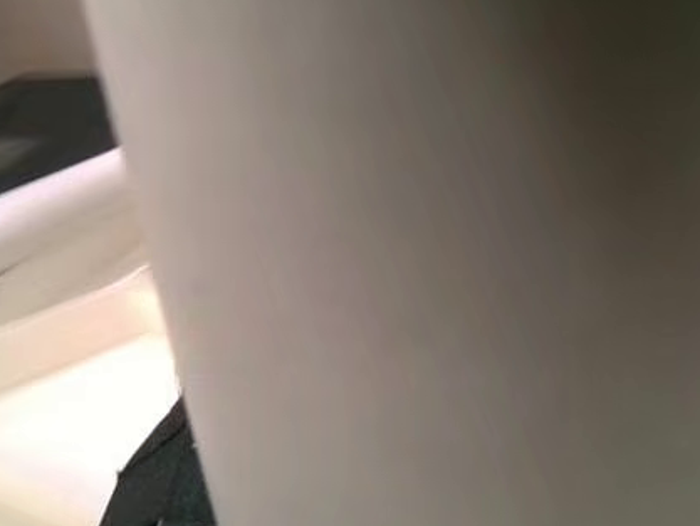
Q1. Quick one: the point at column 106, row 518 or the point at column 363, row 81, which is farther out from the camera? Answer in a sentence.
A1. Depth comparison of the point at column 363, row 81 and the point at column 106, row 518: the farther is the point at column 106, row 518.

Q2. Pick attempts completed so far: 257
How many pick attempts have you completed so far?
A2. I have completed 257 pick attempts so far.

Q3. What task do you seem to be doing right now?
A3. Unclear; the view is mostly blocked

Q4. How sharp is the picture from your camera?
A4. Blurry and out of focus

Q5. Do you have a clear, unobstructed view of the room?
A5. No, a large greyish surface blocks most of the view.

